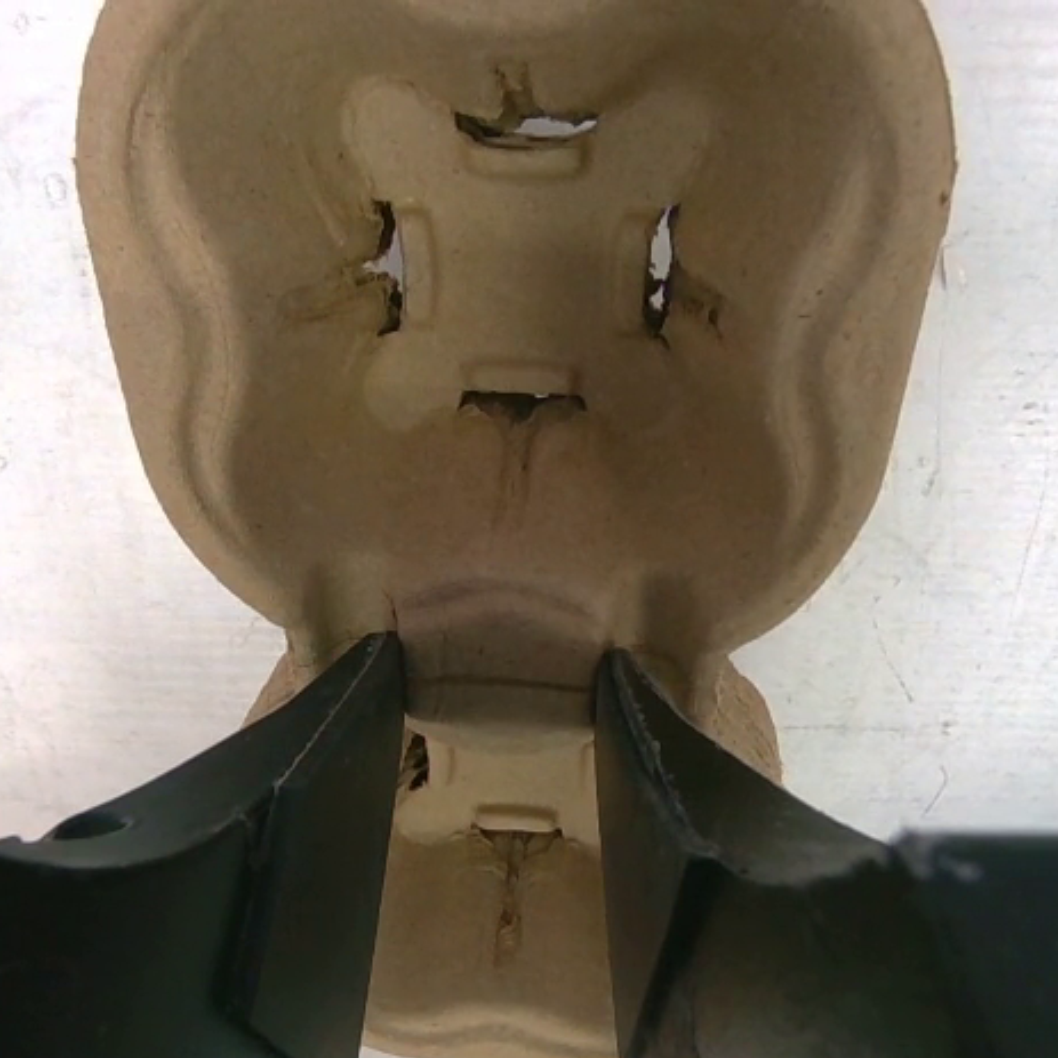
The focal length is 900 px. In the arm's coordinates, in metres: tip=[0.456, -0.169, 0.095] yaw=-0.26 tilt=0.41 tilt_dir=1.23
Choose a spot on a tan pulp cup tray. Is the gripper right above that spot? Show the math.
Tan pulp cup tray: pixel (515, 307)
Where the gripper would land: (497, 661)
Gap right in the image ≈ 0.004 m
Gap up in the image ≈ 0.052 m
Image right, in the arm's axes = (cos(yaw), sin(yaw)) = (cos(-0.26), sin(-0.26)) = (0.966, -0.257)
Image up, in the arm's axes = (-sin(yaw), cos(yaw)) = (0.257, 0.966)
Move = gap right × image right + gap up × image up = 0.004 × (0.966, -0.257) + 0.052 × (0.257, 0.966) = (0.017, 0.049) m
Goal = tip + move = (0.456, -0.169) + (0.017, 0.049) = (0.473, -0.120) m
Distance to move = √(0.017² + 0.049²) = 0.052 m
Lined up (within 0.02 m)? 0.052 ≥ 0.02, so no
